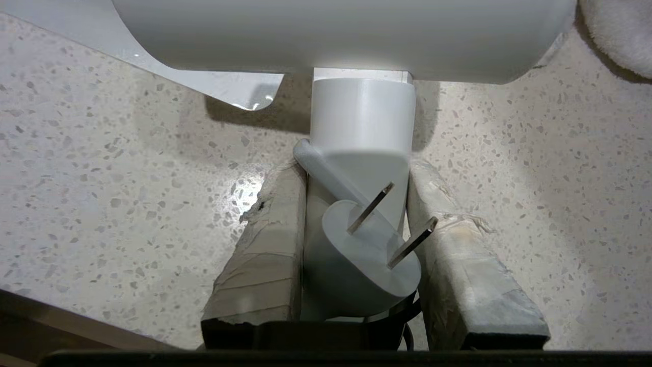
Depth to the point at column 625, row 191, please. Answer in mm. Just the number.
246
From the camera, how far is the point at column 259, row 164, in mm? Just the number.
200
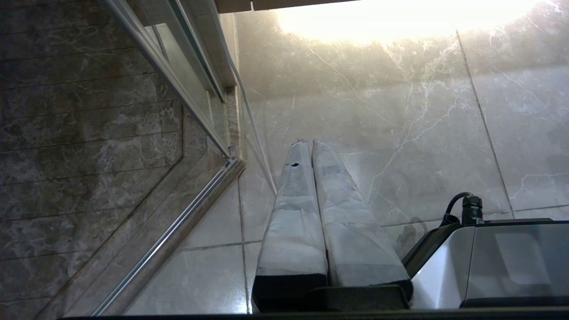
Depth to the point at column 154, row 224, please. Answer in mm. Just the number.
565
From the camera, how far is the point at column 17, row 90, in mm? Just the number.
664
